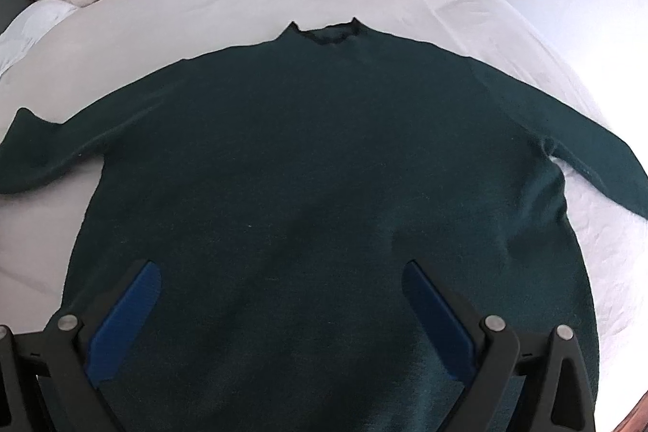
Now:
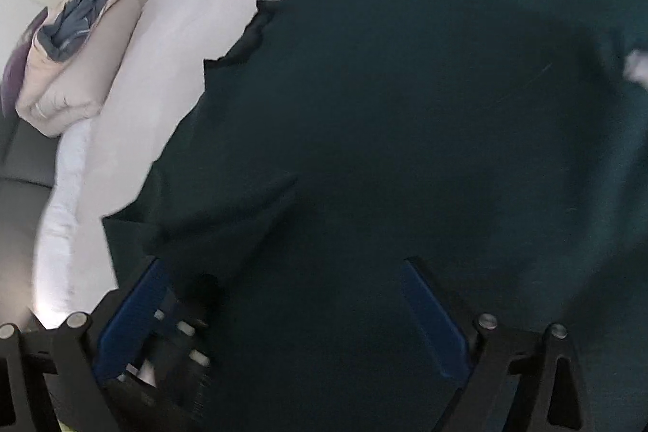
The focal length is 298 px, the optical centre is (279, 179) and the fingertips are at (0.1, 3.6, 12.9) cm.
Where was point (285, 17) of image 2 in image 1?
[367, 41]
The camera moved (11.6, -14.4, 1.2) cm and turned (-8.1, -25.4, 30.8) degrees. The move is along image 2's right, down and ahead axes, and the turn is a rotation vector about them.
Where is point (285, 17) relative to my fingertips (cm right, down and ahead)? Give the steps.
In image 1: (367, 41)
Lens distortion: too large to triangulate
Estimated depth ≈ 24.1 cm
Right of the camera ≈ 0.5 cm
Down from the camera ≈ -14.7 cm
Offset = (right, down, depth) − fingertips = (0.5, -14.7, 24.1) − (0.1, 3.6, 12.9) = (0.4, -18.3, 11.2) cm
Is that point where the fingertips would close? no
